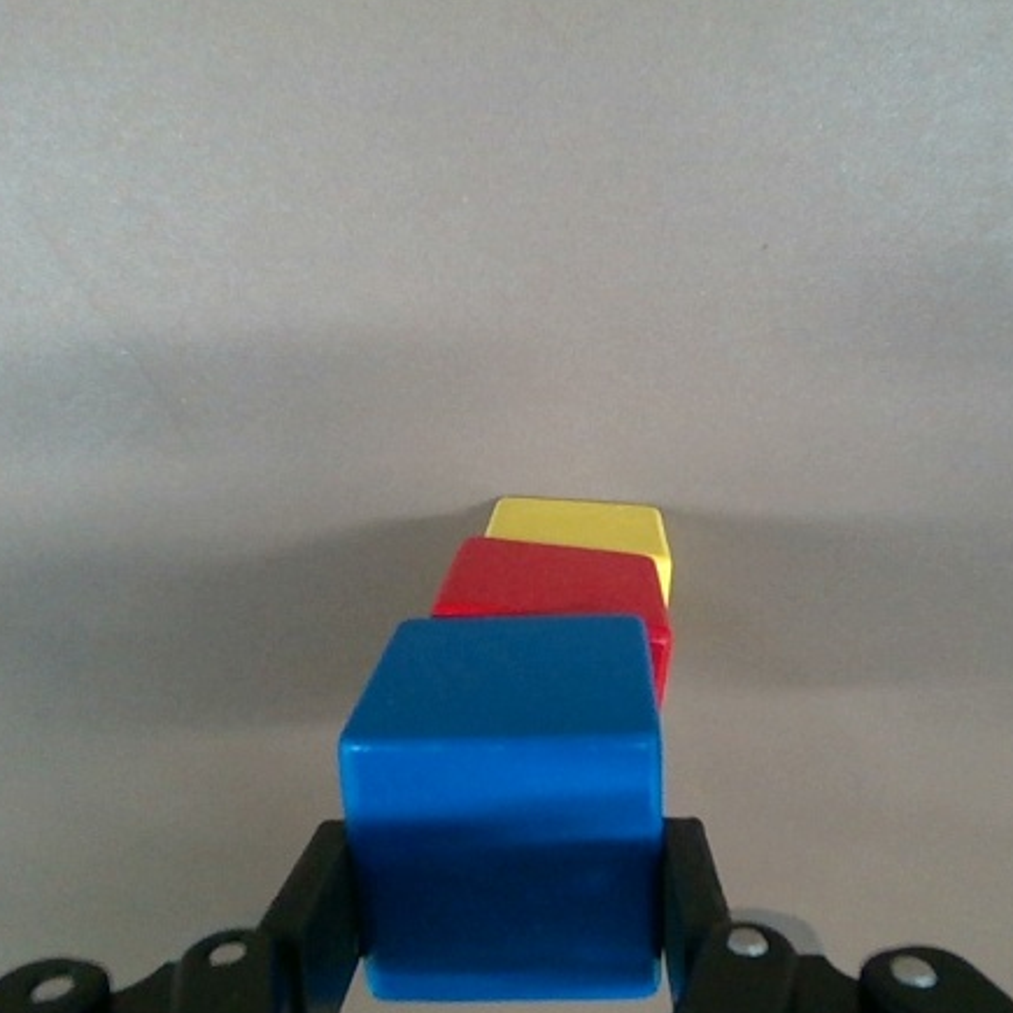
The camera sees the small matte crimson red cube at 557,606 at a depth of 195 millimetres.
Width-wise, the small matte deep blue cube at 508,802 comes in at 50 millimetres.
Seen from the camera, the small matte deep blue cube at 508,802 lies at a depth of 140 millimetres.
